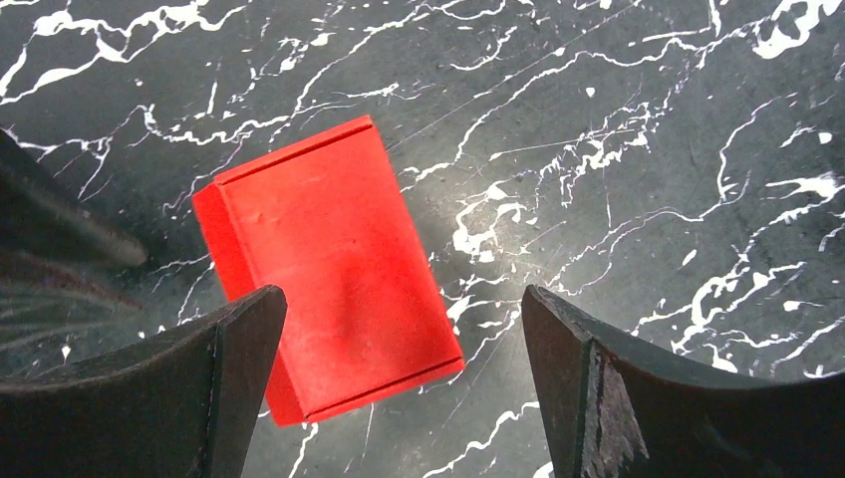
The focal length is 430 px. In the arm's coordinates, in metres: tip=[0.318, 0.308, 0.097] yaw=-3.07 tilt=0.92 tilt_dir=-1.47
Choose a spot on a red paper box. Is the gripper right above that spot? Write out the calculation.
Red paper box: pixel (309, 231)
Spot straight below the gripper: (409, 286)
Error right in the image: about -0.047 m
Error up in the image: about 0.025 m
Image right, in the arm's axes = (cos(yaw), sin(yaw)) = (cos(-3.07), sin(-3.07)) = (-0.997, -0.072)
Image up, in the arm's axes = (-sin(yaw), cos(yaw)) = (0.072, -0.997)
Move = error right * image right + error up * image up = -0.047 * (-0.997, -0.072) + 0.025 * (0.072, -0.997) = (0.049, -0.022) m
Target = tip + move = (0.318, 0.308) + (0.049, -0.022) = (0.367, 0.286) m
Length of the move = sqrt(0.049^2 + (-0.022)^2) = 0.054 m
Lined up (within 0.02 m)? 0.054 >= 0.02, so no
